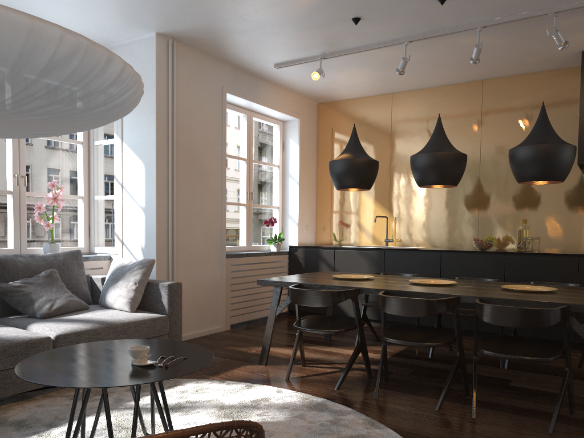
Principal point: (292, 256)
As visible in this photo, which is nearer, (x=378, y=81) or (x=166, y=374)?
(x=166, y=374)

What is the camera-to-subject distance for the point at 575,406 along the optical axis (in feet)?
10.3

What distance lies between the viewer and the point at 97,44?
157 centimetres

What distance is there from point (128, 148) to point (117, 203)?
53 cm

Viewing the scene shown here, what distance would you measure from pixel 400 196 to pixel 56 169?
4971 cm

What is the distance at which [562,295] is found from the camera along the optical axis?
3185 mm

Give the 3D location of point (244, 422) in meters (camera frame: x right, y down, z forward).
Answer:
(-0.09, 0.32, 0.97)

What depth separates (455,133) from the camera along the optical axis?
19.2ft

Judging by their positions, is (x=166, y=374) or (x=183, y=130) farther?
(x=183, y=130)

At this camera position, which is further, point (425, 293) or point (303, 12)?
point (303, 12)

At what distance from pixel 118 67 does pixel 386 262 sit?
4.31m

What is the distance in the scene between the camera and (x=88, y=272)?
467 centimetres

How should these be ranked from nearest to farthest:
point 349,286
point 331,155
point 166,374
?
1. point 166,374
2. point 349,286
3. point 331,155

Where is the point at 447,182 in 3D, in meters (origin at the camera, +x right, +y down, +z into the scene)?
(1.13, -0.54, 3.64)

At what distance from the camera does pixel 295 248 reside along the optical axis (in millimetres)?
6257

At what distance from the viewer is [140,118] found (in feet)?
15.0

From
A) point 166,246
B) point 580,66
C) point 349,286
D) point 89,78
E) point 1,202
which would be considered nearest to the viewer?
point 89,78

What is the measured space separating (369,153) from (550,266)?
8.63 feet

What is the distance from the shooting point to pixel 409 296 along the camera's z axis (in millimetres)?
3339

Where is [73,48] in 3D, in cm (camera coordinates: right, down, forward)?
(-64, -61, 148)

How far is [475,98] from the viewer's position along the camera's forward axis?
5707 millimetres

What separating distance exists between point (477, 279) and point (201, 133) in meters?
2.94

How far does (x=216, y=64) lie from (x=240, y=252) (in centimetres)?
204
